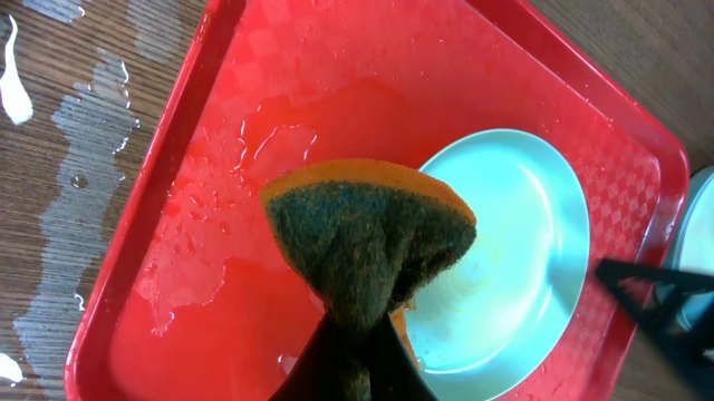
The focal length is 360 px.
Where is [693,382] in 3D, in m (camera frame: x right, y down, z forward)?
(0.157, 0.085, 0.168)

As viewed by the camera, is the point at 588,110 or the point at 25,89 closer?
the point at 25,89

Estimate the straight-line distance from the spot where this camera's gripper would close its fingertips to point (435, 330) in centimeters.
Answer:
17.0

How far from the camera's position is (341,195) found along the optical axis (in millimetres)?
83

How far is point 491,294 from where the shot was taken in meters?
0.263

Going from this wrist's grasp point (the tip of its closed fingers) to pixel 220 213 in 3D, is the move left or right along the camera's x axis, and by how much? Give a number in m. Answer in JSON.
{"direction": "left", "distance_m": 0.068}

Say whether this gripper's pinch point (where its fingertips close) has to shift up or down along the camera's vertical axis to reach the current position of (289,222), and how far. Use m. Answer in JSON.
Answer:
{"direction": "up", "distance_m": 0.029}

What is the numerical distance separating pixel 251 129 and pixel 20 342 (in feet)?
0.451

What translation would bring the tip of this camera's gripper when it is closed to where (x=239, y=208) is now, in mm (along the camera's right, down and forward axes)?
(-59, -30, 89)

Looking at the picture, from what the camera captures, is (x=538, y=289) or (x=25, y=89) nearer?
(x=25, y=89)

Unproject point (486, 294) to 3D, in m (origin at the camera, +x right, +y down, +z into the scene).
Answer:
(0.094, 0.068, 0.262)

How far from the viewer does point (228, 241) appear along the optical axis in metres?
0.184

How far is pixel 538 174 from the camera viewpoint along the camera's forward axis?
25.8 centimetres

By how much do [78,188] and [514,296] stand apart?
11.00 inches

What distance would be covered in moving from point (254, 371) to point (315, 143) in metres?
0.131

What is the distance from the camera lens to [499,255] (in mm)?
260

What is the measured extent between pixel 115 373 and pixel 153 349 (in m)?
0.019

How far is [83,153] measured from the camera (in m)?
0.156

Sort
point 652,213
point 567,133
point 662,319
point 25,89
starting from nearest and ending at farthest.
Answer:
point 25,89 < point 662,319 < point 567,133 < point 652,213

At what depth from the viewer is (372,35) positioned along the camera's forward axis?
19.8cm

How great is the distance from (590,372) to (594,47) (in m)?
0.285

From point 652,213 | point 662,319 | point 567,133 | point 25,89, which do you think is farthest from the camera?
point 652,213

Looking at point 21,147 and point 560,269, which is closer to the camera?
point 21,147

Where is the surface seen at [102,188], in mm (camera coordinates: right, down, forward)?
(-114, -6, 160)

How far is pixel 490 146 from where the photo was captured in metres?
0.236

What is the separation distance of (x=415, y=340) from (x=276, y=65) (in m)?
0.189

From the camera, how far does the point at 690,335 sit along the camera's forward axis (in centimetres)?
18.0
